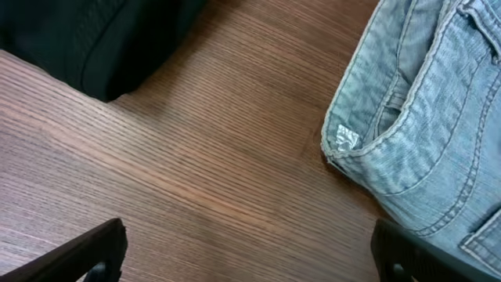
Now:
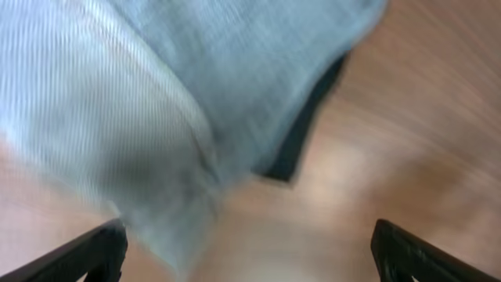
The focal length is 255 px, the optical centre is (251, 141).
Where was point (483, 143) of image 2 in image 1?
out of view
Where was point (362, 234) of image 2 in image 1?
[309, 247]
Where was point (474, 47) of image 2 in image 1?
out of view
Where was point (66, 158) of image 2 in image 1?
out of view
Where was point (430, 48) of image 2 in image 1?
out of view
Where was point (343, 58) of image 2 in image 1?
out of view
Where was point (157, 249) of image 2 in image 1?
out of view
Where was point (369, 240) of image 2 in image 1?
[324, 261]
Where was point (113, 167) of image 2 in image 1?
out of view
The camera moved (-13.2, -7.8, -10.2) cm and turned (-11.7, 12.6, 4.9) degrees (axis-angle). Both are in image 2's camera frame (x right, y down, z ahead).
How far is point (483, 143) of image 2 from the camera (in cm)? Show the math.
Match in image 1: out of view, so can't triangulate
Depth ~ 38.1 cm
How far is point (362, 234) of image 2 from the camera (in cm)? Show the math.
Match in image 1: (309, 247)
Lens distortion: small
With the camera's turn undone = (309, 247) rotated by (11.7, -12.6, -4.9) degrees = (256, 185)
Shift in x = 256 - 362 = -106 px
Pixels from centre = 256 - 251 = 5 px
Depth = (focal length * move right - pixels from centre * move ahead) / shift = (255 * (-13.2) - 5 * (-10.2)) / (-106) = (-3366 - (-51)) / (-106) = -3315 / (-106) = 31.3 cm
